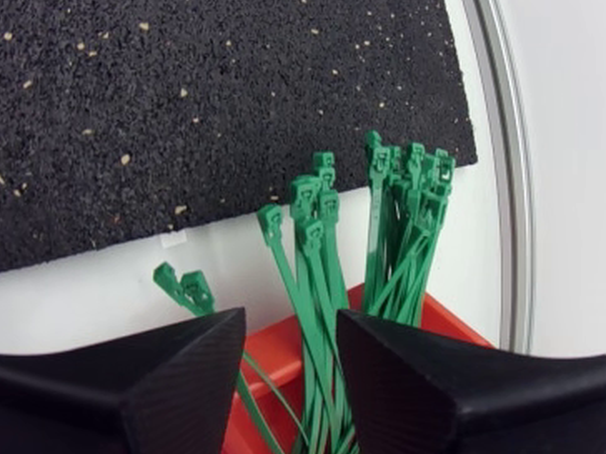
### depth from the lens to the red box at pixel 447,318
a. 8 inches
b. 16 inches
a. 8 inches

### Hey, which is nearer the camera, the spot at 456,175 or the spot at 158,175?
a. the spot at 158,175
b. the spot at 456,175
a. the spot at 158,175

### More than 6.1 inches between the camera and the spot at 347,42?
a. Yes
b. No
a. Yes

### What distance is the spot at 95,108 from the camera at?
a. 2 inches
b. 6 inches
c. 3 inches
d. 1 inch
b. 6 inches

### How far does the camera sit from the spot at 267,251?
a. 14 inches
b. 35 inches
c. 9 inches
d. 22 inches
c. 9 inches

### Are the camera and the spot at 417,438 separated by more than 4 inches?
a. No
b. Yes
a. No

